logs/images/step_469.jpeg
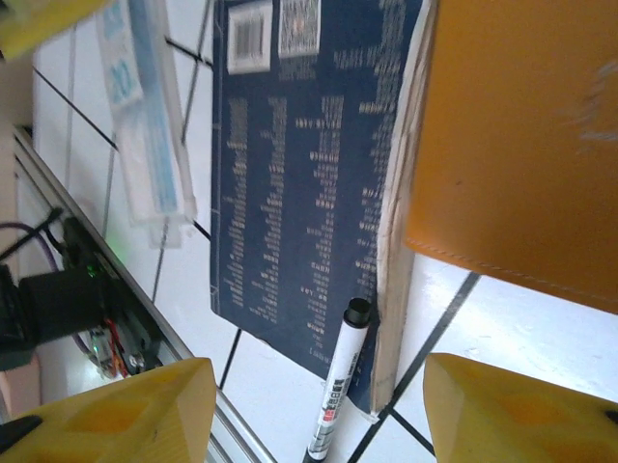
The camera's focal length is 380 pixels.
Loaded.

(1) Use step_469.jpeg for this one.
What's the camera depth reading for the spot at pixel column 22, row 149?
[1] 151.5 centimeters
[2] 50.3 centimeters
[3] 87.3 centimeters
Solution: [2] 50.3 centimeters
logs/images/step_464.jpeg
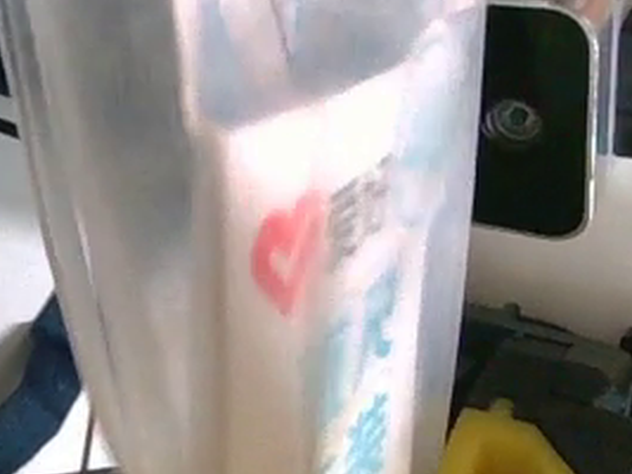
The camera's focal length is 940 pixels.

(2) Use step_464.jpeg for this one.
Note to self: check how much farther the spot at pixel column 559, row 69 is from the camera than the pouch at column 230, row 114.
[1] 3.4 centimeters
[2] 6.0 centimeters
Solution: [2] 6.0 centimeters
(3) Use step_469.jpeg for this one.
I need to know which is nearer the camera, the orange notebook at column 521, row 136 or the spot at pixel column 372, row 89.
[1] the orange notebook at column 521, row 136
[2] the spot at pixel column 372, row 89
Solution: [1] the orange notebook at column 521, row 136
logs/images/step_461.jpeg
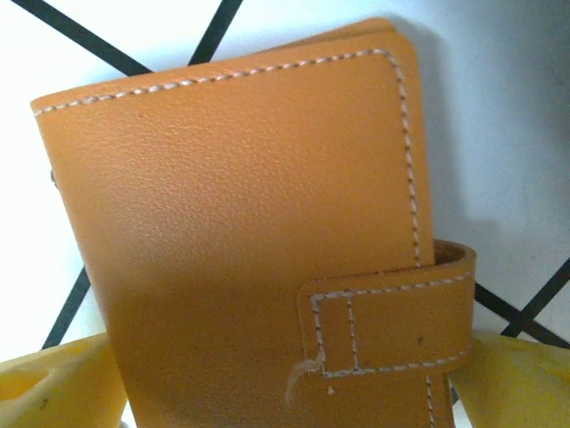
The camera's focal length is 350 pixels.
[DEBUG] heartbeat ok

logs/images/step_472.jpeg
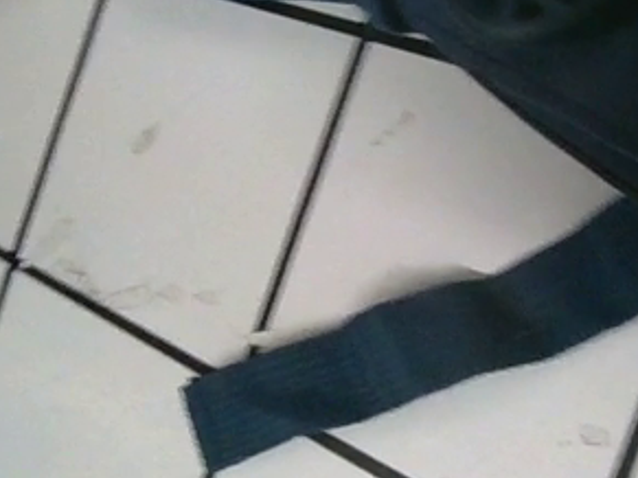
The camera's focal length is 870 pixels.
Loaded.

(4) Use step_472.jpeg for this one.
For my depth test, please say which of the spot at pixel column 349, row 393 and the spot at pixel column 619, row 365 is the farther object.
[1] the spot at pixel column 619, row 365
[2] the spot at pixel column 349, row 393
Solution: [2] the spot at pixel column 349, row 393
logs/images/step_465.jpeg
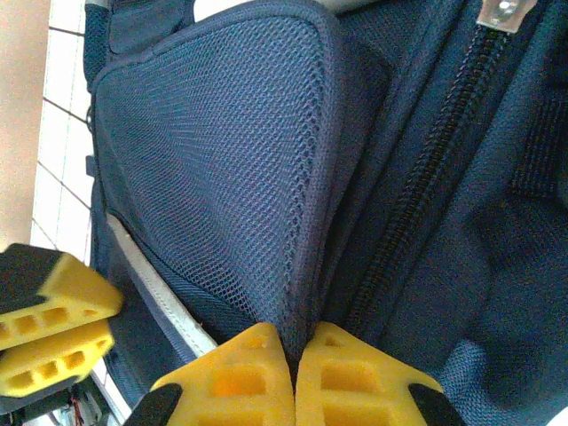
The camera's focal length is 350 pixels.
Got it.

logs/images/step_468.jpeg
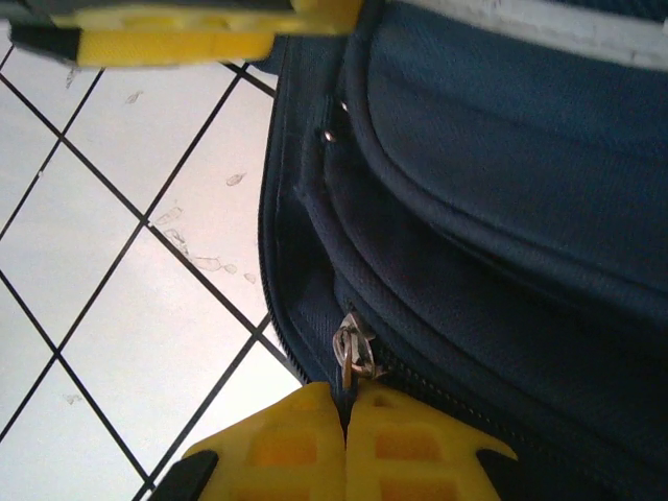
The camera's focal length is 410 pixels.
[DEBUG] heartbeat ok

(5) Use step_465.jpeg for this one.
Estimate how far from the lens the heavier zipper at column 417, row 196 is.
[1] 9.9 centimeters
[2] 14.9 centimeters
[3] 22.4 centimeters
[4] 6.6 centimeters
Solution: [1] 9.9 centimeters
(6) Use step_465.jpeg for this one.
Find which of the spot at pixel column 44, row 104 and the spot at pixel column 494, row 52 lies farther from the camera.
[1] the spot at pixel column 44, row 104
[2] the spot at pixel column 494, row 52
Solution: [1] the spot at pixel column 44, row 104
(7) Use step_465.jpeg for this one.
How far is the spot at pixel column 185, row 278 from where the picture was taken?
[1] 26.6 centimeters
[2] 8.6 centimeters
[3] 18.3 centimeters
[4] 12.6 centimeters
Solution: [4] 12.6 centimeters
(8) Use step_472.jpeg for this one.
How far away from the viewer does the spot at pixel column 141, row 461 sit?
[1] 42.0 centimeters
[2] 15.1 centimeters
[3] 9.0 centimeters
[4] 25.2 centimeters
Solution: [4] 25.2 centimeters
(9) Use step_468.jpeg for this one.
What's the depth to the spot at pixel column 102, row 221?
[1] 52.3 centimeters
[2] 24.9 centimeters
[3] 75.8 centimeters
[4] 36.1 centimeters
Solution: [2] 24.9 centimeters
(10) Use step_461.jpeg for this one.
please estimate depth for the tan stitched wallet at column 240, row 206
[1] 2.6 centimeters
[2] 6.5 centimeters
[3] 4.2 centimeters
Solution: [2] 6.5 centimeters
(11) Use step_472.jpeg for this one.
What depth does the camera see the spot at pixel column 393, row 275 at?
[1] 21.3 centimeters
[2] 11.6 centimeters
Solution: [1] 21.3 centimeters
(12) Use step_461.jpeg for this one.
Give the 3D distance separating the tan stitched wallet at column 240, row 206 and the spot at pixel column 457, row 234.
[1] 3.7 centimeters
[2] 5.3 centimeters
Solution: [2] 5.3 centimeters
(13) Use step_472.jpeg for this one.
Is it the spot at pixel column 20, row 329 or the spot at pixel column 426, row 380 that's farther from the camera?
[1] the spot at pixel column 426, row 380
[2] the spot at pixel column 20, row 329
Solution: [2] the spot at pixel column 20, row 329
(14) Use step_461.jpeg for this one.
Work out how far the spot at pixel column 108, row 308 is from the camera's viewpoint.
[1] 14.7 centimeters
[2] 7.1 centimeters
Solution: [2] 7.1 centimeters
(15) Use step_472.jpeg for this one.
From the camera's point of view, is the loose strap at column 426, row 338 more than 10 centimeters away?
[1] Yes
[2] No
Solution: [1] Yes
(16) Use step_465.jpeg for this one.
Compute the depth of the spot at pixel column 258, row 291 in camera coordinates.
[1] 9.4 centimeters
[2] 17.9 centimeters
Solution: [1] 9.4 centimeters
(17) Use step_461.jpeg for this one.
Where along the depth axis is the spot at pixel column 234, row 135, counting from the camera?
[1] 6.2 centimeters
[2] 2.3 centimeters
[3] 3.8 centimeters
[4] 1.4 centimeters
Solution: [1] 6.2 centimeters
